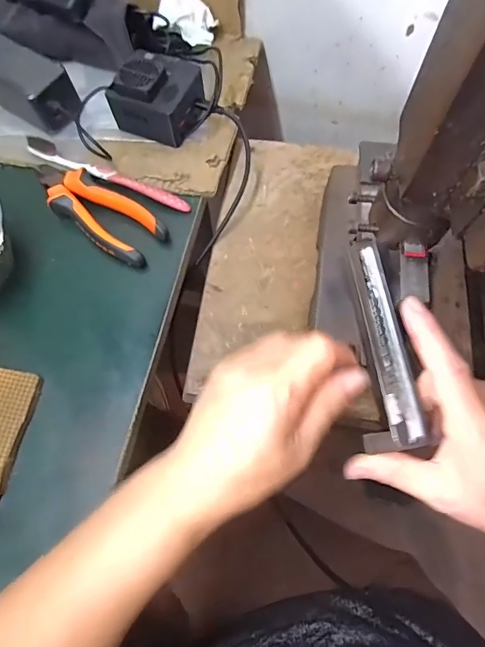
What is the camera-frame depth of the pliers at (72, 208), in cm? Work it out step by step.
Edges: (40, 180), (145, 260)
Real size parallel to the image plane ≈ 13.1 cm
Size in the image = sqrt((145 - 40)^2 + (260 - 180)^2) = 132 px
Focal length ≈ 400 px
Depth = focal length * real size / size in the image = 400 * 13.1 / 132 = 39.7 cm
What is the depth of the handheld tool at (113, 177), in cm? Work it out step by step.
Edges: (26, 140), (190, 211)
Real size parallel to the image plane ≈ 18.3 cm
Size in the image = sqrt((190 - 26)^2 + (211 - 140)^2) = 179 px
Depth = focal length * real size / size in the image = 400 * 18.3 / 179 = 40.9 cm
